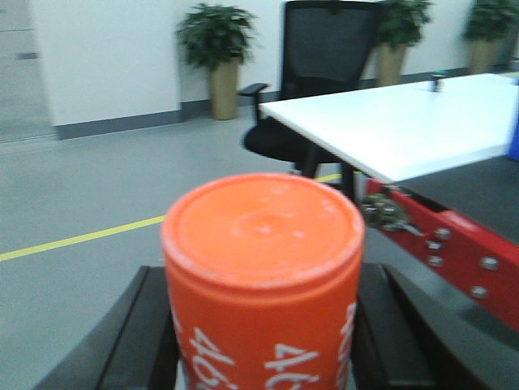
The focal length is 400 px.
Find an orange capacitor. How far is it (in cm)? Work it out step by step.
Position in the image: (261, 236)
Edges: (167, 281), (358, 281)
Size in pixels = 358 − 167 = 191 px
Physical size ≈ 5.1 cm
Distance = focal length × physical size ÷ size in pixels = 400 × 5.1 ÷ 191 = 10.7 cm
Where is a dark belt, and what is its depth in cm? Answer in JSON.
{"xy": [478, 191], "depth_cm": 76.2}
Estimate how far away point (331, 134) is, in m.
1.12
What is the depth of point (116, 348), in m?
0.08
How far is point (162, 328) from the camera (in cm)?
10.6
